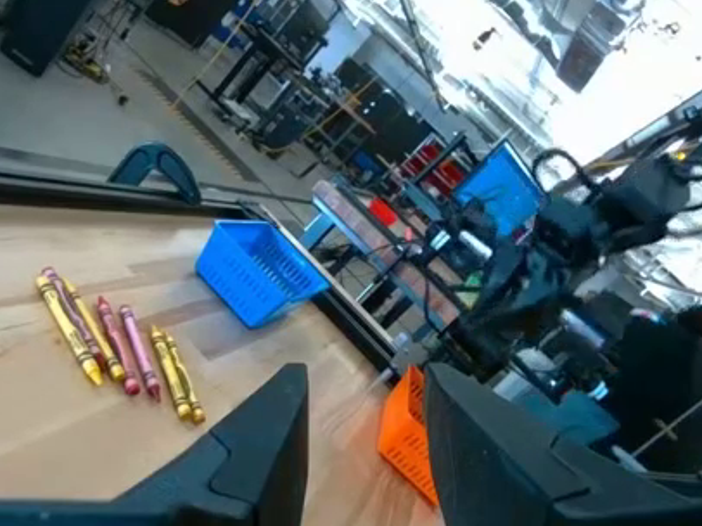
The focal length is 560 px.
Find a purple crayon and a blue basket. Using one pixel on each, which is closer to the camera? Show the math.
Purple crayon: at (151, 379), depth ≈ 38.2 cm
Blue basket: at (261, 275), depth ≈ 54.6 cm
Depths: 38.2 < 54.6
Closer to the camera: purple crayon
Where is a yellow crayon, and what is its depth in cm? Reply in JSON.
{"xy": [44, 282], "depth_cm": 37.7}
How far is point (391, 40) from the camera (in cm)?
427.8
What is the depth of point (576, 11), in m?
3.618
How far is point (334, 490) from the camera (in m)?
0.459
